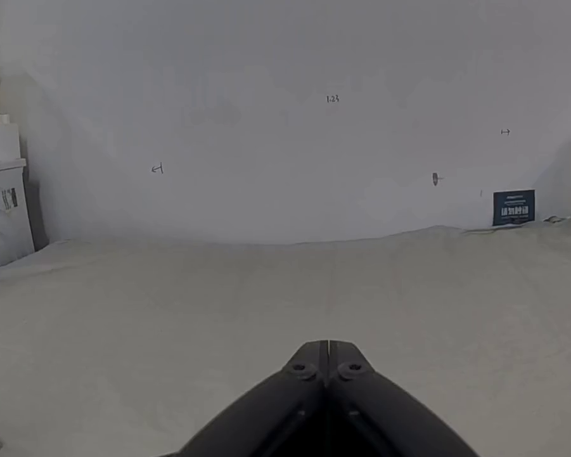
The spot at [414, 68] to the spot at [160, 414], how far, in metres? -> around 1.156 m
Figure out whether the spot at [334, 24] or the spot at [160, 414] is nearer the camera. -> the spot at [160, 414]
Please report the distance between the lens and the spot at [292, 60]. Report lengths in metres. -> around 1.095 m
